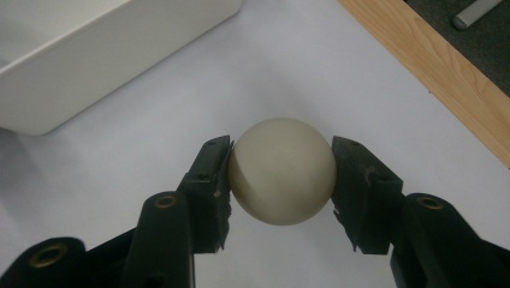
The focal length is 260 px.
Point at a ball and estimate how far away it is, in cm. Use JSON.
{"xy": [282, 166], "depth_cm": 8.8}
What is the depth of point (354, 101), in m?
0.292
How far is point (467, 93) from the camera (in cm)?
33.0
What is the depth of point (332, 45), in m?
0.308
